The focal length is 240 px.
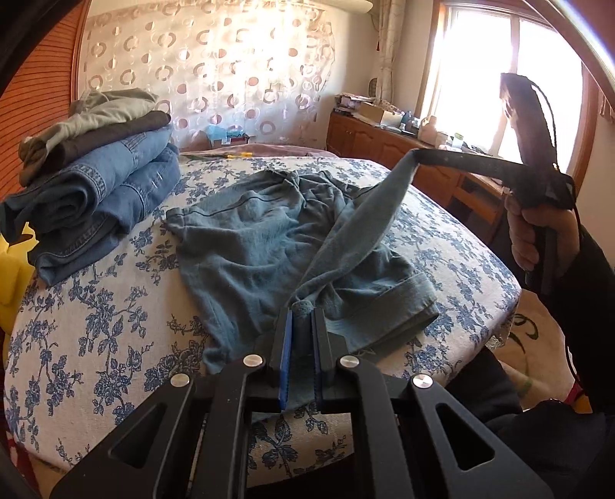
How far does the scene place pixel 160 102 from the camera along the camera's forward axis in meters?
1.37

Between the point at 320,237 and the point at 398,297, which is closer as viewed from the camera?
the point at 398,297

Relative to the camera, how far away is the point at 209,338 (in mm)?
156

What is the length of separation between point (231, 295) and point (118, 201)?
0.16 meters

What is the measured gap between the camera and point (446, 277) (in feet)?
0.81

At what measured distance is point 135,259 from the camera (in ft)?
0.65

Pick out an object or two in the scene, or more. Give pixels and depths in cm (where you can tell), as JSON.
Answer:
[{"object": "wooden dresser", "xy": [401, 150]}, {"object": "waistband", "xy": [358, 226], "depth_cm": 18.7}]

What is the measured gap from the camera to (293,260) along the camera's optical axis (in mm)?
219

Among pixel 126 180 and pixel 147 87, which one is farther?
pixel 147 87

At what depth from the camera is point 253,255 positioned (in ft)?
0.66

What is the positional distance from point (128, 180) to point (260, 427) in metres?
0.27

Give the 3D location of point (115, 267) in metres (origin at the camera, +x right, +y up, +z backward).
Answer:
(-0.188, -0.010, -0.185)

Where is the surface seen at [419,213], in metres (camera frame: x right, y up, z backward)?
(0.202, 0.077, -0.370)

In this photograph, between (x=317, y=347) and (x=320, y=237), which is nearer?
(x=317, y=347)

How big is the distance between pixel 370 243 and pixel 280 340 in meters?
0.12

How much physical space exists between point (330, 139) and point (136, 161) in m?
2.28

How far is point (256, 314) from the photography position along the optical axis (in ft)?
0.53

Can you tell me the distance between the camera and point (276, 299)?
0.582 ft
